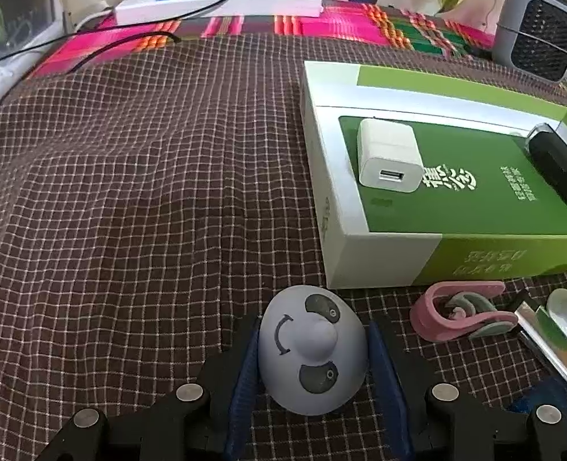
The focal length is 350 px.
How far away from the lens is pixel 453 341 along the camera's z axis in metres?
0.132

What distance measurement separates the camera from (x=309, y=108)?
7.04 inches

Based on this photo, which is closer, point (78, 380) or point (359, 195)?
point (78, 380)

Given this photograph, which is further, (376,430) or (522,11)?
(522,11)

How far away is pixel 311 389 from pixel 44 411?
0.107 m

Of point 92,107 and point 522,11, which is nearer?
point 92,107

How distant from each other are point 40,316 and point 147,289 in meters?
0.055

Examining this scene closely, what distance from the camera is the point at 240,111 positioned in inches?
8.66

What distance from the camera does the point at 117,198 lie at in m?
0.171

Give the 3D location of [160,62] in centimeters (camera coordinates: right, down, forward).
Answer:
(-9.7, -12.8, 23.8)

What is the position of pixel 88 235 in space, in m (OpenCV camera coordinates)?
(-0.097, 0.002, 0.155)

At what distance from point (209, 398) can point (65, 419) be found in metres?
0.080

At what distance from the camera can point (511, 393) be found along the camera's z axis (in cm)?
11.6

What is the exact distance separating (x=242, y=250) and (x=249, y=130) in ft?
0.297

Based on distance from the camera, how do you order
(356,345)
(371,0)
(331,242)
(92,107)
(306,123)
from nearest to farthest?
(356,345), (331,242), (306,123), (92,107), (371,0)

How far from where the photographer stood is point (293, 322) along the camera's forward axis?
10.5cm

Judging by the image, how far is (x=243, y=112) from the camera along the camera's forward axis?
22.0 centimetres

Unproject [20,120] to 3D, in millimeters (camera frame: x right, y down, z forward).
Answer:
(-187, -77, 189)

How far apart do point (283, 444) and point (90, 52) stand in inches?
15.04

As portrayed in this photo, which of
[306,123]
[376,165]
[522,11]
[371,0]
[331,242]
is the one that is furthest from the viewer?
[371,0]

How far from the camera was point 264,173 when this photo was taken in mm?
185

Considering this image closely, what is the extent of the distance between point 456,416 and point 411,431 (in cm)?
1.1

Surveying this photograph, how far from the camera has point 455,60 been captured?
1.053 feet
